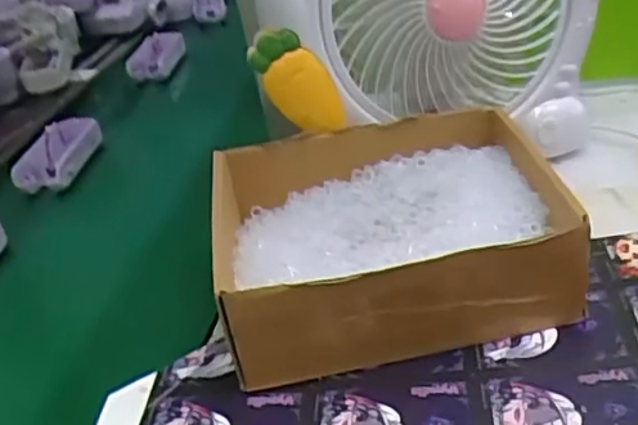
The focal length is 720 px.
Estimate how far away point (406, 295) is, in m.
0.431
